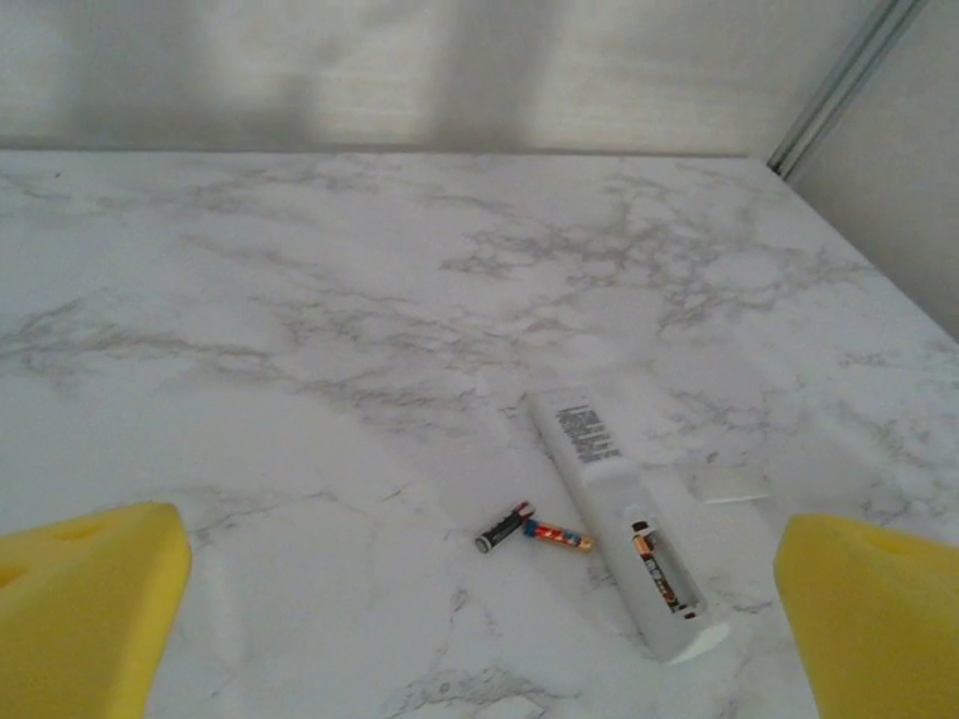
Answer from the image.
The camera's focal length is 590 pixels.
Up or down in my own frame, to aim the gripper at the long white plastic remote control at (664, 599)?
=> down
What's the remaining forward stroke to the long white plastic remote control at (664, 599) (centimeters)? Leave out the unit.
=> 15.3
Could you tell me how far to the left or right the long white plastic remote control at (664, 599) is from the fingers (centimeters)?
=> 10.2 to the right
